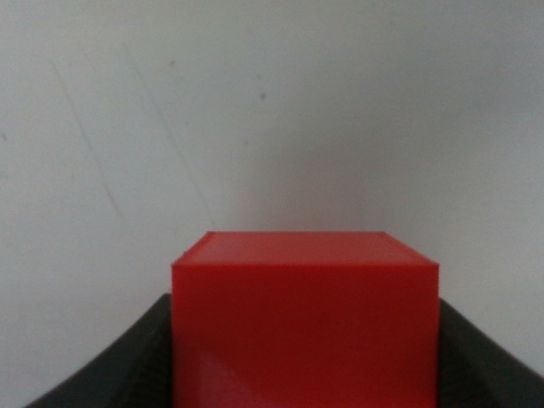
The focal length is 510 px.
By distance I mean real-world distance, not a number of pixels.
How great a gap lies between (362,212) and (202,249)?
0.204 ft

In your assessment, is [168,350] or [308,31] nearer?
[168,350]

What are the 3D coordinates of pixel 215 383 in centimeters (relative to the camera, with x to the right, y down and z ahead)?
(-1.1, 3.4, 9.8)

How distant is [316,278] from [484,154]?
3.89 inches

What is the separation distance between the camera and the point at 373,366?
0.320ft

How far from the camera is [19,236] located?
0.163 meters

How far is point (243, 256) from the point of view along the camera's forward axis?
106 mm

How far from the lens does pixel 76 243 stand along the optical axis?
6.43 inches

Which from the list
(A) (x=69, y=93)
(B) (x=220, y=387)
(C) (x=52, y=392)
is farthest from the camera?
(A) (x=69, y=93)

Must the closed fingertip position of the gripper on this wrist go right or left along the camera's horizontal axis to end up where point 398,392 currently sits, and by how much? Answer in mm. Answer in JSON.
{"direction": "right", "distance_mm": 19}

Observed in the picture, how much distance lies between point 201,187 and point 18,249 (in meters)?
0.062

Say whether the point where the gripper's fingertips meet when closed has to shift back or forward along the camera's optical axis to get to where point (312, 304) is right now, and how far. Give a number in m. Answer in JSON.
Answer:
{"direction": "back", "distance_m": 0.022}

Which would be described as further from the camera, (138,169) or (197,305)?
(138,169)

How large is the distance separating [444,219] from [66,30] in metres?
0.136

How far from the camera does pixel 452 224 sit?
16.9 centimetres

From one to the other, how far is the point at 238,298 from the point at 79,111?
0.320 ft

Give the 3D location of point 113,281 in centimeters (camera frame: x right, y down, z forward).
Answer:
(-5.1, 2.5, 16.4)

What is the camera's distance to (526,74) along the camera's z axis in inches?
6.66

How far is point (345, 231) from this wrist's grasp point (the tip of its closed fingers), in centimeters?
5.4

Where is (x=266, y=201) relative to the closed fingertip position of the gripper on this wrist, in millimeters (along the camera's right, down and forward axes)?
(-7, -34, 47)

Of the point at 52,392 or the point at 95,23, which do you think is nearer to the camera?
the point at 52,392

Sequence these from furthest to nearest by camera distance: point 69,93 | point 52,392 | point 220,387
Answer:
point 69,93
point 220,387
point 52,392

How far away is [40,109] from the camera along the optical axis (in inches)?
6.39

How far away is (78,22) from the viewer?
0.533 ft

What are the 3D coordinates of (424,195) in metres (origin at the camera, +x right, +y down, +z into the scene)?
(0.050, -0.003, 0.168)

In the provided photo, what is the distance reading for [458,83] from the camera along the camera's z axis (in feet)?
0.553

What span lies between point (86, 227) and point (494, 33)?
5.75 inches
